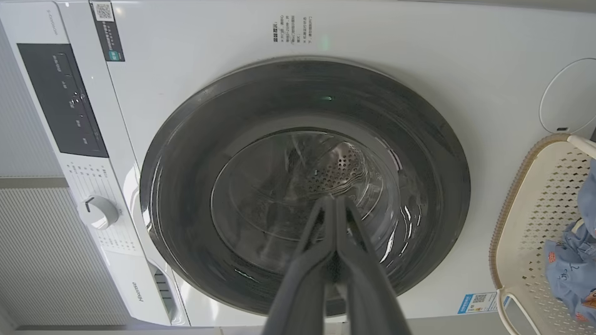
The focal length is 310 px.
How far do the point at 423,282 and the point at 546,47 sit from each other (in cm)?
42.4

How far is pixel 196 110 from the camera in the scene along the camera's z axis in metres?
0.348

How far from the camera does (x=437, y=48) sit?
347 millimetres

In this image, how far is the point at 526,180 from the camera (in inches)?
16.60

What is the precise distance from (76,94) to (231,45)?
0.208 metres

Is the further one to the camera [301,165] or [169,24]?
[301,165]

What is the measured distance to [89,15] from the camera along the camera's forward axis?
0.346 meters

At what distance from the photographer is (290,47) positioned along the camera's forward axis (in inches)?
13.87

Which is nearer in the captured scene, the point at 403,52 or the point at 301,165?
the point at 403,52

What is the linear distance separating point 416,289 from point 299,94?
43.4 centimetres

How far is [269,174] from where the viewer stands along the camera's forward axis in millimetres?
474

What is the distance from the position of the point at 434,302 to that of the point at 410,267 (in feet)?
0.494

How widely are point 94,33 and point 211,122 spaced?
16.3cm

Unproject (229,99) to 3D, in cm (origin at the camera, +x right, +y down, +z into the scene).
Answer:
(-7.3, -7.4, 34.0)

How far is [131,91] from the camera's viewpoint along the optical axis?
1.275ft

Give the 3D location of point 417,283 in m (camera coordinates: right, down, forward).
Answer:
(0.207, 0.201, 0.524)

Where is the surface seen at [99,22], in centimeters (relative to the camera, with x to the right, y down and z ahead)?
(-21.9, -16.1, 34.9)

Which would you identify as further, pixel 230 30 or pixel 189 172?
pixel 189 172

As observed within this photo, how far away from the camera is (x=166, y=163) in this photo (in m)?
0.394

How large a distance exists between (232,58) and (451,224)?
379 mm

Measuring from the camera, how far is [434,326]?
3.320ft
